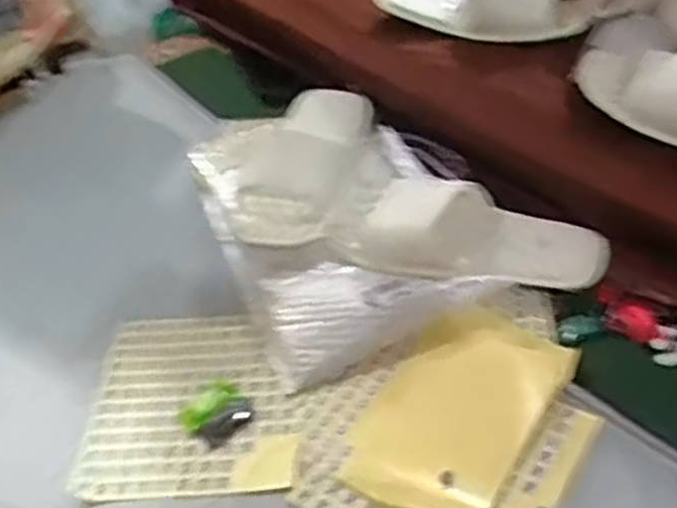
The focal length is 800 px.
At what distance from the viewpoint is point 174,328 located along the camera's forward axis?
68.7 centimetres

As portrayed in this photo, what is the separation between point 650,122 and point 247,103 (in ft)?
1.698

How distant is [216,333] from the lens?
67.8 centimetres

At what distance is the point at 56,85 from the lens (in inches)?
40.11

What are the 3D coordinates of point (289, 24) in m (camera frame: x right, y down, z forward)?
(-0.059, -0.275, 0.943)

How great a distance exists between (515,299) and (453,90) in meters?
0.246

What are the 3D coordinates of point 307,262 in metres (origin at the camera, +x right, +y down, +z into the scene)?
(-0.027, 0.007, 0.700)

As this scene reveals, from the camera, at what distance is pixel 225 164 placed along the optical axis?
2.629 feet

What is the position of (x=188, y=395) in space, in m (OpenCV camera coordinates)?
(-0.115, 0.108, 0.627)

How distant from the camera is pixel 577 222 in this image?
68.7 centimetres

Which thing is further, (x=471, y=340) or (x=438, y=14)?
(x=438, y=14)

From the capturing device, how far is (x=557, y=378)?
23.95 inches

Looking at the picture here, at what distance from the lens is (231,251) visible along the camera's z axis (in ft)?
2.397

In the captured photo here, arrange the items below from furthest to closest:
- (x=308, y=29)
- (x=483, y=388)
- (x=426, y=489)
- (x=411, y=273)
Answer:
(x=308, y=29) → (x=411, y=273) → (x=483, y=388) → (x=426, y=489)

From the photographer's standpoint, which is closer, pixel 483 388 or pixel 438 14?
pixel 483 388

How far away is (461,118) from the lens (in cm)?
79.4

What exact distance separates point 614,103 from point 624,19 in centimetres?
17.7

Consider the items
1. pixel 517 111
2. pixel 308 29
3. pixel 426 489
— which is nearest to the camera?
pixel 426 489

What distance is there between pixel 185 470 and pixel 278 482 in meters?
0.070

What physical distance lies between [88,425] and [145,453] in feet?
0.168

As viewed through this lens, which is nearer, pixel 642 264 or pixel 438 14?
pixel 642 264

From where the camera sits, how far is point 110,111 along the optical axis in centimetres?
98.0

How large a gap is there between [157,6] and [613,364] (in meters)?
1.020
